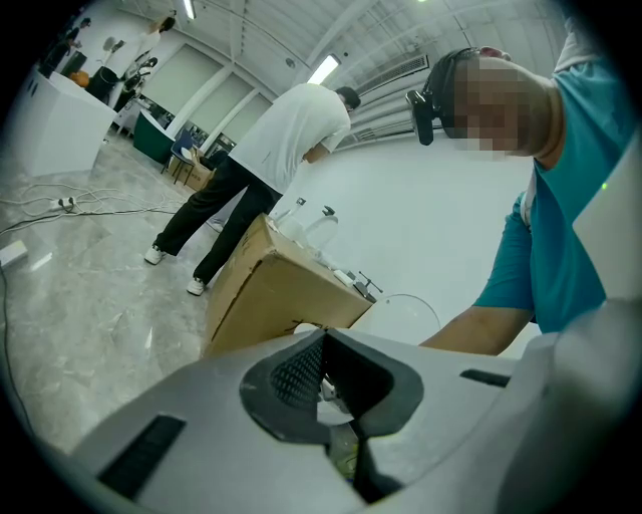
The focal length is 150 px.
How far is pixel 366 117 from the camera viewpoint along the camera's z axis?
1.780 meters

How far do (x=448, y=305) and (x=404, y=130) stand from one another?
2266 millimetres

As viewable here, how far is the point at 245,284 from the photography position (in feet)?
1.340

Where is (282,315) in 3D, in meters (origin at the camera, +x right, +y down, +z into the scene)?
(-0.145, 0.219, 0.511)

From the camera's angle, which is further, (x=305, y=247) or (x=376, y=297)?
(x=376, y=297)

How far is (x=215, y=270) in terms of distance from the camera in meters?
0.816

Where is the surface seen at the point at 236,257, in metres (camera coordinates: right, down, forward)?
(-0.374, 0.012, 0.602)

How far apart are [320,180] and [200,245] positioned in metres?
2.524

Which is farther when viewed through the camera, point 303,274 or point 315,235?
point 315,235

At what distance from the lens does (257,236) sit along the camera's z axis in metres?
0.557

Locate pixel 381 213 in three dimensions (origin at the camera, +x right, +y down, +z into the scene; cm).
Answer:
(55.3, -39.0, 134.9)

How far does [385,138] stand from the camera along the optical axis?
6.078 ft

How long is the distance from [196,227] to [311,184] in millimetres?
2894

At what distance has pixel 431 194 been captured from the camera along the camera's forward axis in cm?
105.3

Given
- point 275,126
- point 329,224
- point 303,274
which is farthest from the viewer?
point 329,224

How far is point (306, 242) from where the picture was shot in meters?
0.859

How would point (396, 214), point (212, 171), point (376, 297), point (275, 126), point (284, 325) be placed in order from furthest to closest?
point (212, 171)
point (396, 214)
point (376, 297)
point (275, 126)
point (284, 325)

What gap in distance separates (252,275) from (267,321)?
7.82 inches

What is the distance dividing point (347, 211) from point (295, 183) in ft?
8.304

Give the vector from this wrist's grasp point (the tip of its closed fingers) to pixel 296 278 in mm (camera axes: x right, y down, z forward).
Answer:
(-91, 22, 356)

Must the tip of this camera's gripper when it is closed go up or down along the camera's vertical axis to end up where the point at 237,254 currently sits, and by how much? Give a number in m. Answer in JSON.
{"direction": "up", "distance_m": 0.054}

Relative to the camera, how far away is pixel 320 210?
223.2 cm

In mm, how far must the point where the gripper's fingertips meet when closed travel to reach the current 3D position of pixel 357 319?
705

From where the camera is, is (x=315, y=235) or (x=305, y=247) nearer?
(x=305, y=247)

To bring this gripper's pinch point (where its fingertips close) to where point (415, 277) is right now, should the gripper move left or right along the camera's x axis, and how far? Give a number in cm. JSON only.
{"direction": "right", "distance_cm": 58.3}

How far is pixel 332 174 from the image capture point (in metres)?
2.666

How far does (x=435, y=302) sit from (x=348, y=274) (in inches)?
22.80
